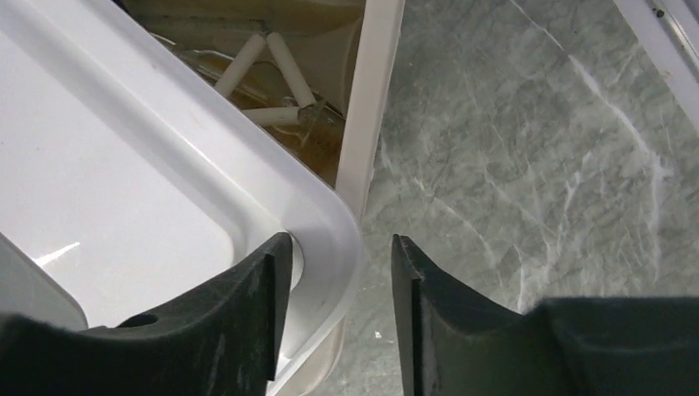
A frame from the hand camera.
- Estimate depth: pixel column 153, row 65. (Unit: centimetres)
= 15.2
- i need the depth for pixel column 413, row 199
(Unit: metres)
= 0.304
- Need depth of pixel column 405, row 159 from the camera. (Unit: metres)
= 0.302
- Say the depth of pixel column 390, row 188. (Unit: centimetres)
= 30.6
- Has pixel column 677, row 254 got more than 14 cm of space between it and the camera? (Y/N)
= Y
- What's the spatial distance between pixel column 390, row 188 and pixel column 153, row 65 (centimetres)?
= 18.9
